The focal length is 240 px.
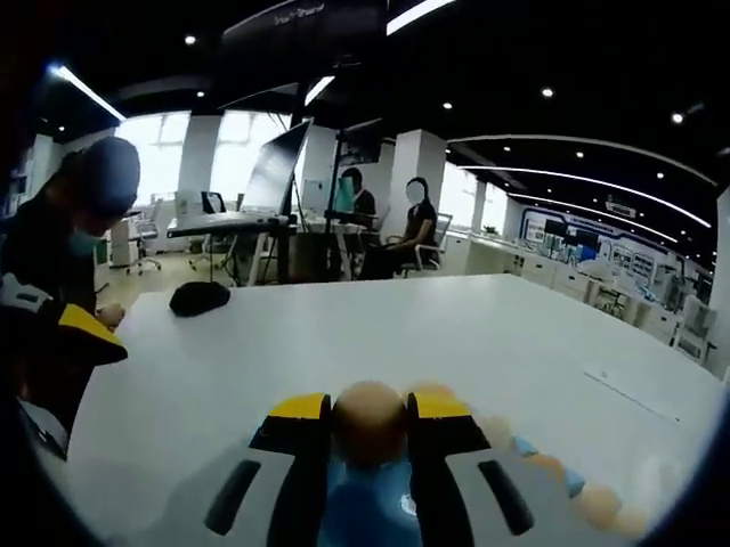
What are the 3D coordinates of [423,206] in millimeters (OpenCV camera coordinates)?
(511, -711, 2139)

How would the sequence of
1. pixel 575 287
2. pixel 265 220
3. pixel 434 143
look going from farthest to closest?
pixel 434 143 > pixel 575 287 > pixel 265 220

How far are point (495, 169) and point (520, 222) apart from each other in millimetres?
1695

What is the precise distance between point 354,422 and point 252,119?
16.454ft

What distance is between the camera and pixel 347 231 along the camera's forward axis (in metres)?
2.043

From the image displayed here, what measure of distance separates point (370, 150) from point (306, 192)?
119.32 inches

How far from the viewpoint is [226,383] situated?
0.179 m

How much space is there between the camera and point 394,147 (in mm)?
5015

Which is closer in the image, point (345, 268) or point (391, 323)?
point (391, 323)

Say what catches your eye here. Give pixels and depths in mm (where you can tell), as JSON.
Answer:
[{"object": "egg", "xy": [370, 418], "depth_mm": 93}, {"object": "tray", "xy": [365, 507]}]

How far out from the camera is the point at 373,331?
12.97 inches

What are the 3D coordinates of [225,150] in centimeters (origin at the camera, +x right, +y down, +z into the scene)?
(-263.1, -241.6, 334.8)

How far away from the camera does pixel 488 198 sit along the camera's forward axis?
5356 mm

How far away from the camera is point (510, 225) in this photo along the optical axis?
5.723 metres

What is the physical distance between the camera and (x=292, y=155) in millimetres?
484

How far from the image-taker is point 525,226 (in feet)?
18.335

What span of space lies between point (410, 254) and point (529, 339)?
1.838 m

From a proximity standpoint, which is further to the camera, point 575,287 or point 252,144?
point 252,144
